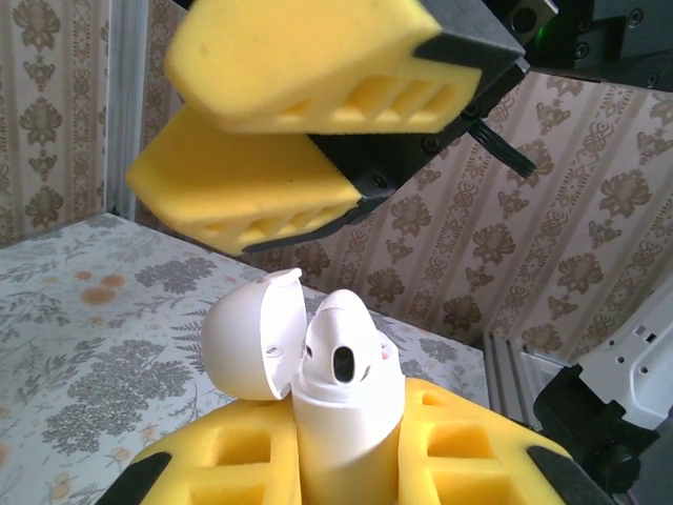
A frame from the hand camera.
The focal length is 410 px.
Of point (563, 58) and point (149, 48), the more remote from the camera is point (149, 48).
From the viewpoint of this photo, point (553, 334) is 68.7 centimeters away.
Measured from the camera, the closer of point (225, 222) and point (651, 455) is point (225, 222).
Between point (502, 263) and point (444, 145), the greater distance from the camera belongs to point (502, 263).
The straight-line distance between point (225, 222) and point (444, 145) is 7.4 centimeters.
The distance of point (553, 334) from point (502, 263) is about 15.4 centimeters.
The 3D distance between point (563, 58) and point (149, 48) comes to 71.3 centimeters.
